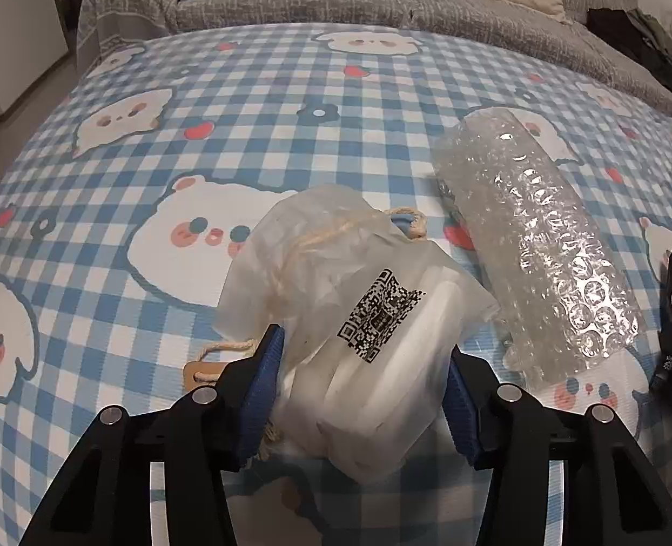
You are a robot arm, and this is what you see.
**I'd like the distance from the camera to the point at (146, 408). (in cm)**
11.7 cm

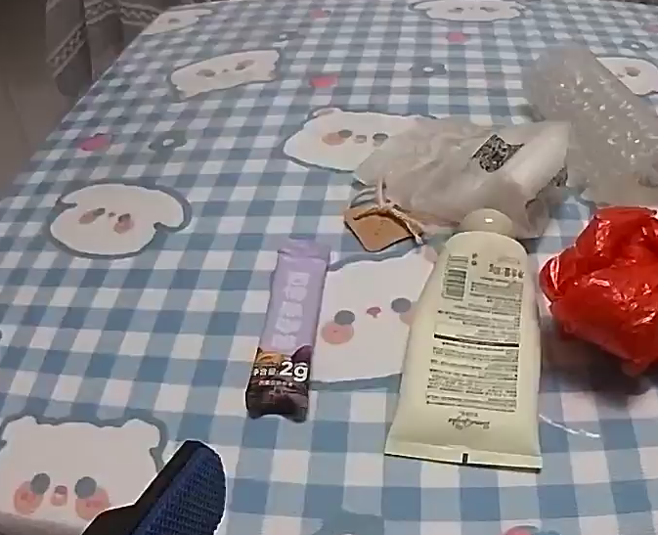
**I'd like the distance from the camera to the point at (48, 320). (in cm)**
31.0 cm

